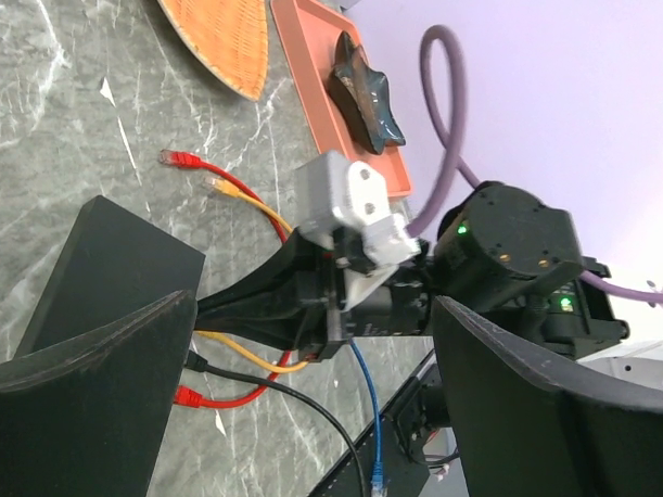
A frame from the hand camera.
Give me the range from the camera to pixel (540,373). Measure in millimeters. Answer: 79 mm
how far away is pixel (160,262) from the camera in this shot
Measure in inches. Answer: 12.9 in
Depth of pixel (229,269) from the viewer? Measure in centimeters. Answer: 42.0 cm
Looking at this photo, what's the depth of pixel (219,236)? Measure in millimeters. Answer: 421 mm
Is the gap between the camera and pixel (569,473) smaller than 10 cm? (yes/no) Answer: yes
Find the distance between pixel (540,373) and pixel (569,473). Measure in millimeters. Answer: 19 mm
